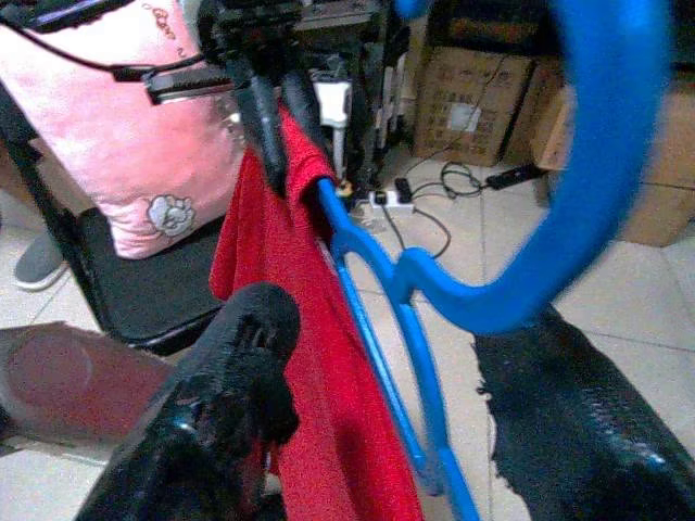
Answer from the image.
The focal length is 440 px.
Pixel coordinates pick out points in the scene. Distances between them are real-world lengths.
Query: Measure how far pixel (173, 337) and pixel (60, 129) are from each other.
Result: 349 millimetres.
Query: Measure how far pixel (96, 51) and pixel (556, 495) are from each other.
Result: 765 millimetres.
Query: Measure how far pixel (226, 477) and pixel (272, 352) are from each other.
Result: 23 millimetres.
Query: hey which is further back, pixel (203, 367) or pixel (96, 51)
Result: Pixel (96, 51).
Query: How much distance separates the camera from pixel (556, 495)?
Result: 65 millimetres.
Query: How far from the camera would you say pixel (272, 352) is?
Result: 79 millimetres.
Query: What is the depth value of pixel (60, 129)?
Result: 638 millimetres.
